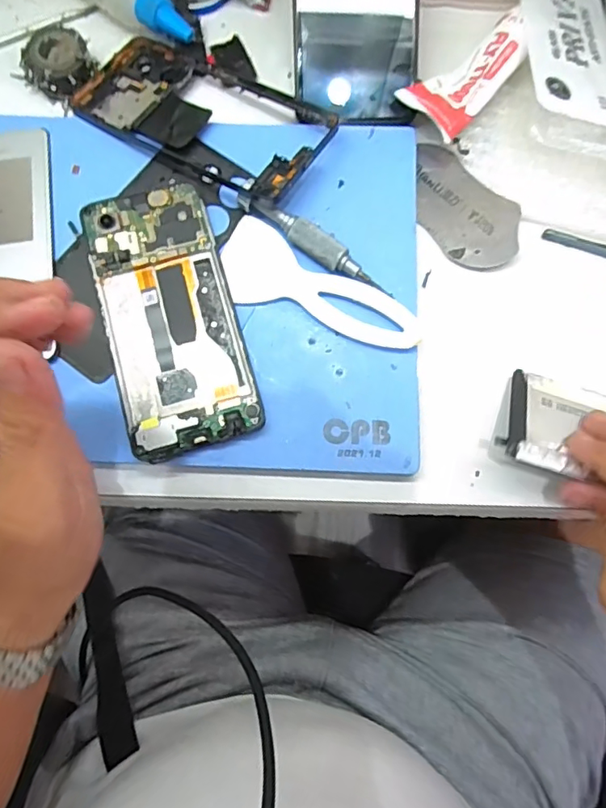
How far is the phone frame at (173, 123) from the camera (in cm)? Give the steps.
Opposite edges: (98, 69), (314, 160)
Physical size across the view ≈ 15.0 cm
Apparent size = √((314 - 98)² + (160 - 69)²) = 234 px
Focal length ≈ 530 px
Depth = focal length × physical size / apparent size = 530 × 15.0 / 234 = 34.0 cm
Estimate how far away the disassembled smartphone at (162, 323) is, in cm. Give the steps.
Opposite edges: (137, 193), (204, 446)
Physical size across the view ≈ 15.0 cm
Apparent size = √((204 - 137)² + (446 - 193)²) = 262 px
Depth = focal length × physical size / apparent size = 530 × 15.0 / 262 = 30.3 cm
